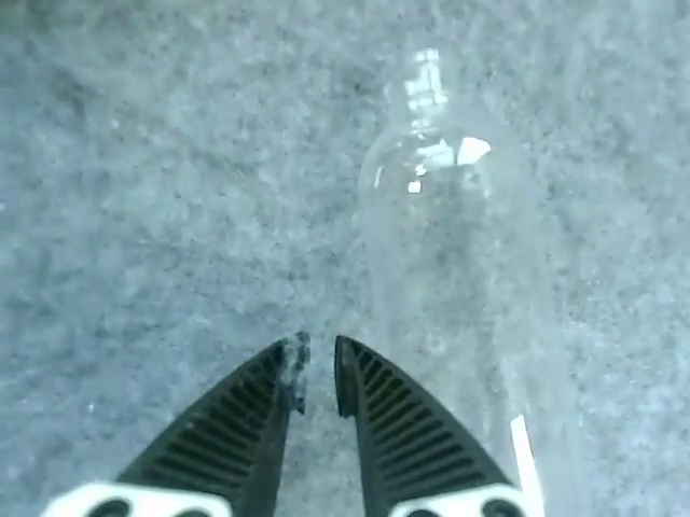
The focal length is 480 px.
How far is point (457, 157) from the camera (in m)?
0.142
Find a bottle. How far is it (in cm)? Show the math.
Location: (456, 239)
Endpoints: (374, 303), (549, 275)
Apparent size = sqrt((549 - 374)^2 + (303 - 275)^2) = 177 px
Real size ≈ 5.2 cm
Distance from the camera = focal length * real size / apparent size = 480 * 5.2 / 177 = 14.1 cm
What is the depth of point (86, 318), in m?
0.126
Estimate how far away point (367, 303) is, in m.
0.135
